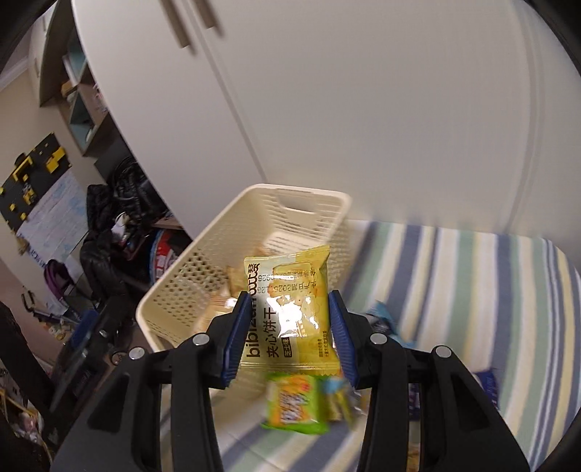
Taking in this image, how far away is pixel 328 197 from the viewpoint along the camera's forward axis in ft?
0.948

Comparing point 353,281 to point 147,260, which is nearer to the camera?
point 353,281

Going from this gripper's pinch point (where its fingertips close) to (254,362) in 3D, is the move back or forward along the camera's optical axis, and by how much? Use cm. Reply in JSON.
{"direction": "back", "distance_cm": 2.0}

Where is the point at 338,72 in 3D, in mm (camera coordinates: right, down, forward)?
(57, -200, 207)

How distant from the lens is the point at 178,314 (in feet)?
0.998

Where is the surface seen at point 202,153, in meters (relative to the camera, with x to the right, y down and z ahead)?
(-0.181, -0.179, 0.411)

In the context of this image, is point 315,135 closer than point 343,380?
No

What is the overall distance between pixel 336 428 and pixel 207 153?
49.5 cm

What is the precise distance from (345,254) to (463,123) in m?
0.233

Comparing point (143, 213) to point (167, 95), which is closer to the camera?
point (167, 95)

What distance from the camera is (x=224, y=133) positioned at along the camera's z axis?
353mm

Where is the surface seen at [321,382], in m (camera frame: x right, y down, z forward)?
(0.032, 0.151, 0.202)

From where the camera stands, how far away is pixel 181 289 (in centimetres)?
30.5

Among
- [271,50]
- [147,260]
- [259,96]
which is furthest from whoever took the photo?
[147,260]

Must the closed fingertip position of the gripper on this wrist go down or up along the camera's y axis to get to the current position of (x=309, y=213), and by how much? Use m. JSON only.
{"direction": "up", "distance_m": 0.076}

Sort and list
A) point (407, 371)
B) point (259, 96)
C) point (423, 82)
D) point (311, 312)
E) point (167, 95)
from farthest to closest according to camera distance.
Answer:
point (167, 95) → point (259, 96) → point (423, 82) → point (311, 312) → point (407, 371)

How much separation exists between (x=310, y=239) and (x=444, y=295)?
0.229m

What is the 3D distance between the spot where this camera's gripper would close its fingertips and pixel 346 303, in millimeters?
181

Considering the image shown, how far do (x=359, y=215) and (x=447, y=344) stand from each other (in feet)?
0.804

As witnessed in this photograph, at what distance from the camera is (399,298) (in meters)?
0.265

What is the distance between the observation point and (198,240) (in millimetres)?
316

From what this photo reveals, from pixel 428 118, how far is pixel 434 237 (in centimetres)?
18.6

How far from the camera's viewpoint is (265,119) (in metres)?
0.301

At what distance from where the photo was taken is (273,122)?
0.989 ft

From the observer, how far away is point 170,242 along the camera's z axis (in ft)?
3.089

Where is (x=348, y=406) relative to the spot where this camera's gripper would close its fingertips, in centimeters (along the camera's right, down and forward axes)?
(6.0, 14.0, 5.6)

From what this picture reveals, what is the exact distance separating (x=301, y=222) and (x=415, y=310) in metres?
0.215
